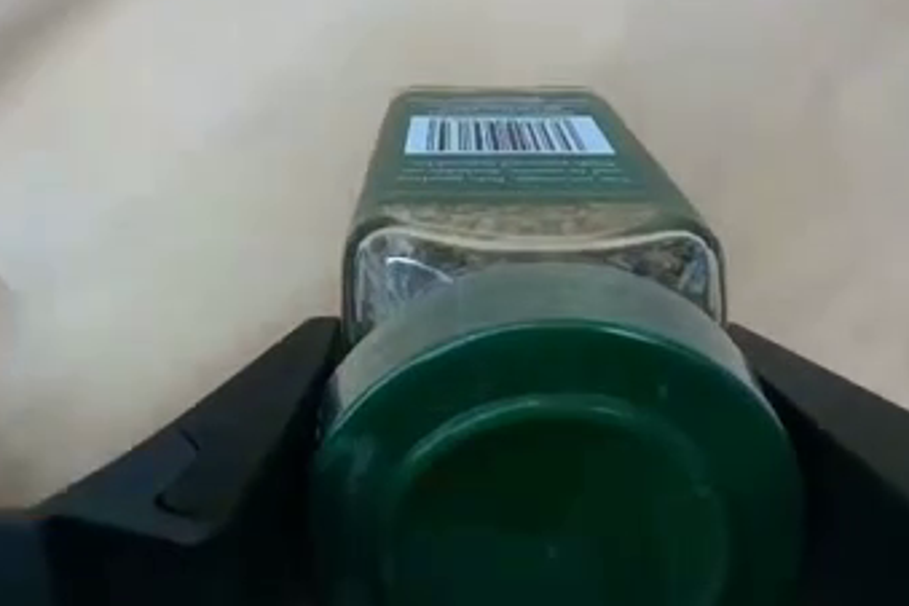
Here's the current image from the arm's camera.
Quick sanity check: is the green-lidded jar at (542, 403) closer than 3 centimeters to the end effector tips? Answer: No
